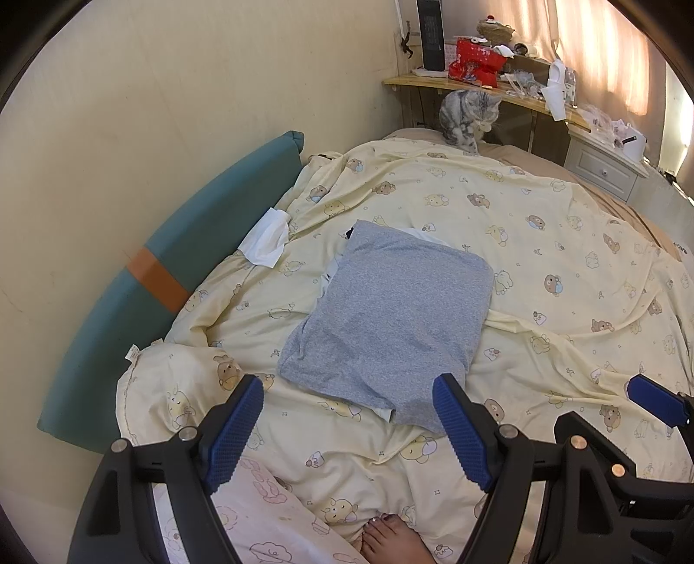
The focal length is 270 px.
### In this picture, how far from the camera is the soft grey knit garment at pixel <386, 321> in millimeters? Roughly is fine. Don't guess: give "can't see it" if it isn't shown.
about 414 millimeters

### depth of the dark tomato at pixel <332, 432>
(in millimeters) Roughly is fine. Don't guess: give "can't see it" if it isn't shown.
can't see it

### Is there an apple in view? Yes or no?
no

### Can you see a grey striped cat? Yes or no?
yes

